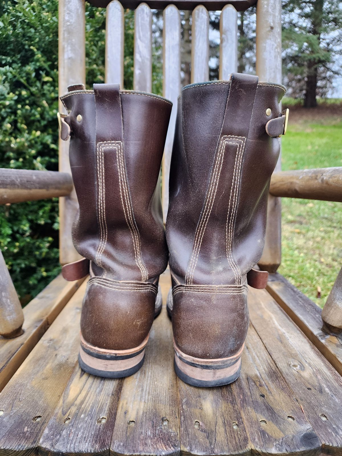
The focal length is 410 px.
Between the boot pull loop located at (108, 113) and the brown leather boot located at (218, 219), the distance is 16 centimetres.
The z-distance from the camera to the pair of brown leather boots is 45 centimetres.
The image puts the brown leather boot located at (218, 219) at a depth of 43 centimetres.
